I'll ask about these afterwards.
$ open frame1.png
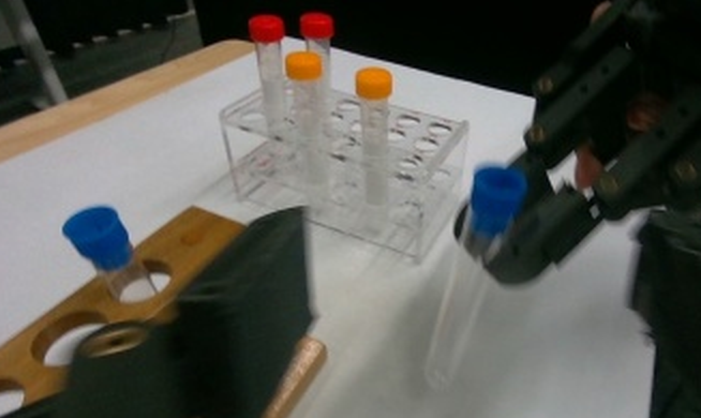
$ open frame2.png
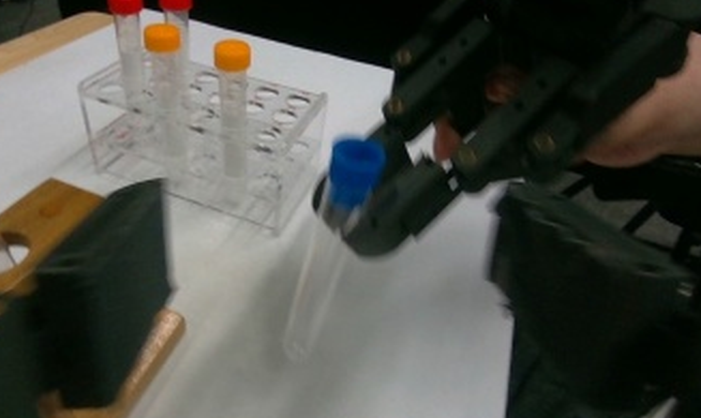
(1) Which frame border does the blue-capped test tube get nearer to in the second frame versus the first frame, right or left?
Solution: left
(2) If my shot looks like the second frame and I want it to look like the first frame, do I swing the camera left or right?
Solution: left
